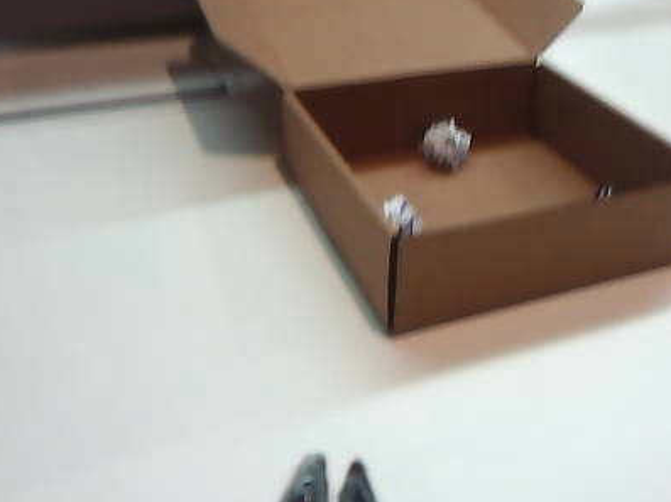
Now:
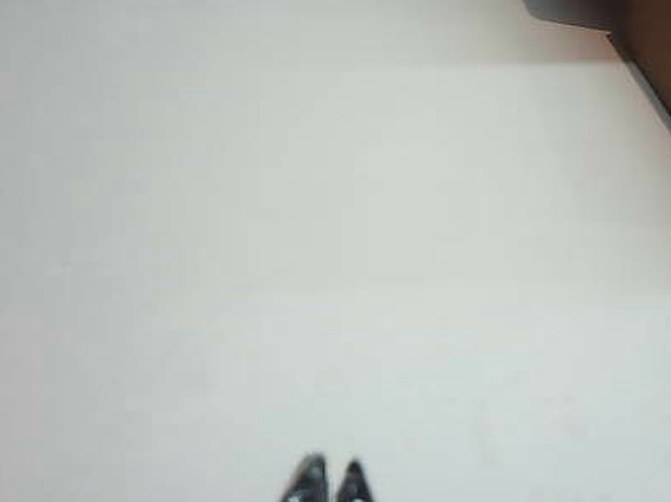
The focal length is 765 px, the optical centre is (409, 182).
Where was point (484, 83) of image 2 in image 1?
[153, 234]
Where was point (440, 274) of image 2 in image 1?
[100, 453]
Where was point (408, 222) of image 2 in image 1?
[69, 404]
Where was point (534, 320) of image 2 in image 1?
[191, 476]
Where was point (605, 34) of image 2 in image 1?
[272, 160]
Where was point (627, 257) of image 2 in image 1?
[280, 388]
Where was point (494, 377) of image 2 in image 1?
out of view
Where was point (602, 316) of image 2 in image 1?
[254, 455]
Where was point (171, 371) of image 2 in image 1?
out of view
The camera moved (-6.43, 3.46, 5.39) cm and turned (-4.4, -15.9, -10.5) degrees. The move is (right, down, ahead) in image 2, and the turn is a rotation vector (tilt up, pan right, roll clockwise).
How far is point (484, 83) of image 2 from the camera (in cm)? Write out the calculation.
In image 1: (153, 234)
Lens distortion: small
Without the rotation = (153, 234) rotated by (4.4, 15.9, 10.5) degrees = (374, 148)
Shift in x = 374 − 484 = -110 px
Pixels from centre = 374 − 409 = -35 px
Depth = (focal length × move right − pixels from centre × move ahead) / shift = (765 × (-6.43) − (-35) × 5.39) / (-110) = (-4918.95 − (-188.65)) / (-110) = -4730.3 / (-110) = 43.0 cm
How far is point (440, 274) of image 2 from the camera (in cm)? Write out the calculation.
In image 1: (100, 453)
Lens distortion: small
Without the rotation = (100, 453) rotated by (4.4, 15.9, 10.5) degrees = (296, 335)
Shift in x = 296 − 440 = -144 px
Pixels from centre = 296 − 409 = -113 px
Depth = (focal length × move right − pixels from centre × move ahead) / shift = (765 × (-6.43) − (-113) × 5.39) / (-144) = (-4918.95 − (-609.07)) / (-144) = -4309.88 / (-144) = 29.9 cm
